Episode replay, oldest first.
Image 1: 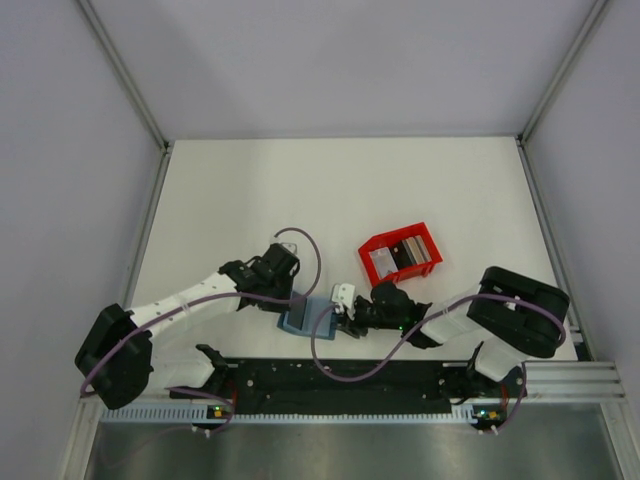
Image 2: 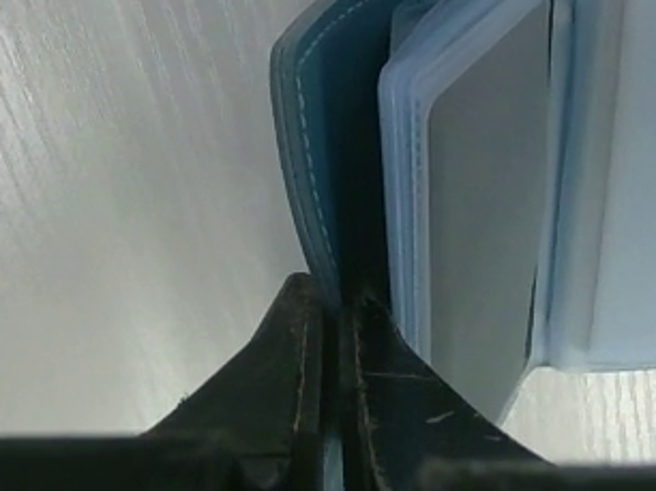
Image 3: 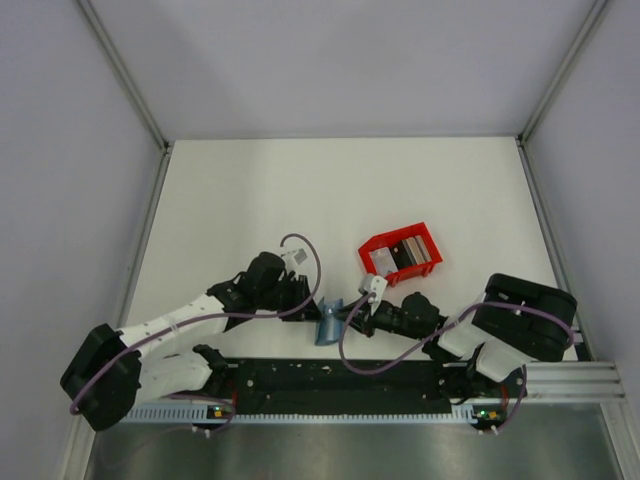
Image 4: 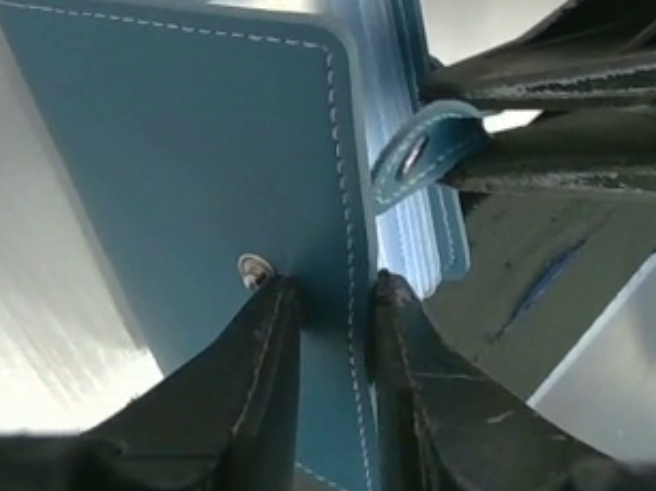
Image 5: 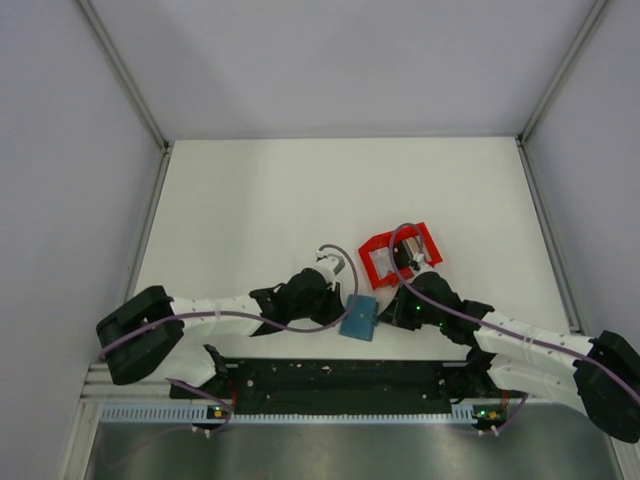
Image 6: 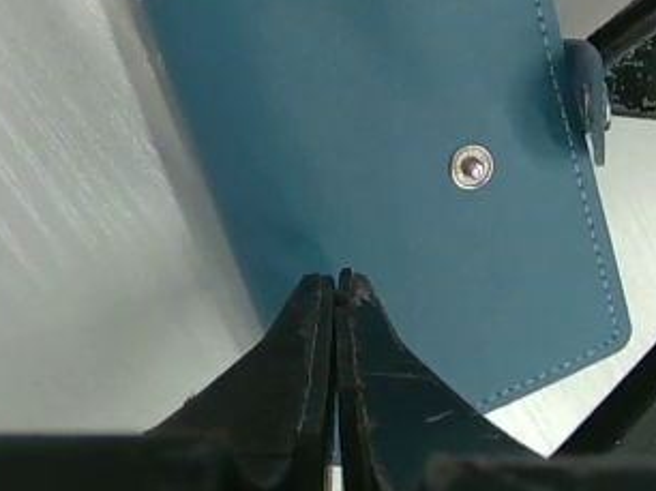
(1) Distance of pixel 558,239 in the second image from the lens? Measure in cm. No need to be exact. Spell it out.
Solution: eighteen centimetres
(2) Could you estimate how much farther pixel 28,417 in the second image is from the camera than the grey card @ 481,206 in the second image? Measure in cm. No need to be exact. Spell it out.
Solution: six centimetres
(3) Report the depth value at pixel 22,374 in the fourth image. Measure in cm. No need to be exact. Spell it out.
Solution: nineteen centimetres
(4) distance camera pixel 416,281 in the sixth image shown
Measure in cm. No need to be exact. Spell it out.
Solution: sixteen centimetres
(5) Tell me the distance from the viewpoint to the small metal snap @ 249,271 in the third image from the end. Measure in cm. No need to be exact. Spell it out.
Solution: fifteen centimetres
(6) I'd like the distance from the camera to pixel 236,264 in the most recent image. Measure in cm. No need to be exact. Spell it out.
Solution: eighteen centimetres
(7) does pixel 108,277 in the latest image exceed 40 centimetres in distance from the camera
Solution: no
